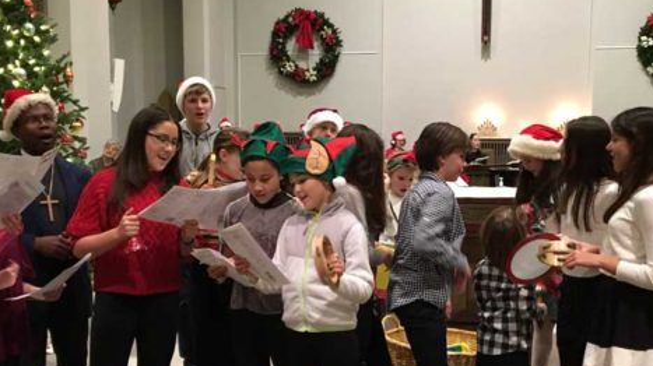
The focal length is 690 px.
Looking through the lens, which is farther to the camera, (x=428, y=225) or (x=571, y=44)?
(x=571, y=44)

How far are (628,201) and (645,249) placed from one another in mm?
155

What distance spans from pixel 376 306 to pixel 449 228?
589mm

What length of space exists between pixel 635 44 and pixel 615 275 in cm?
794

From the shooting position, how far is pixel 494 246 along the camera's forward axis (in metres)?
2.56

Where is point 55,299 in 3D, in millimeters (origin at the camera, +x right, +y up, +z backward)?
(-975, -420, -2525)

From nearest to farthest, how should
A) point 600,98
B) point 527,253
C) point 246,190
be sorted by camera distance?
point 527,253, point 246,190, point 600,98

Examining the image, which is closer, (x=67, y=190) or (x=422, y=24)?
(x=67, y=190)

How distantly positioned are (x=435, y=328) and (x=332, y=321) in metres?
0.49

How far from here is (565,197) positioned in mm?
2424

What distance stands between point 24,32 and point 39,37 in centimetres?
13

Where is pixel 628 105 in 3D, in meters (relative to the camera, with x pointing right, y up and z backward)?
(4.05, 1.04, -9.13)

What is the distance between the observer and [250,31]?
1055 cm

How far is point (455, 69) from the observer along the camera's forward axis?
387 inches

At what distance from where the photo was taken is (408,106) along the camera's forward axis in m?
10.0

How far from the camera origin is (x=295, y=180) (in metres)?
2.27

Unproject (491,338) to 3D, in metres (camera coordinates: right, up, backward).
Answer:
(0.62, -0.58, -2.56)

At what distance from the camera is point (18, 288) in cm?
247

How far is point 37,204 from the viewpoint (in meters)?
2.66

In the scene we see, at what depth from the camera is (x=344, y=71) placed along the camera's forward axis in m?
10.2

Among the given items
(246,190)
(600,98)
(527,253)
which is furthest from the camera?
(600,98)

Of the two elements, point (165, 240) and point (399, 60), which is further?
point (399, 60)

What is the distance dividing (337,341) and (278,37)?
8524 millimetres
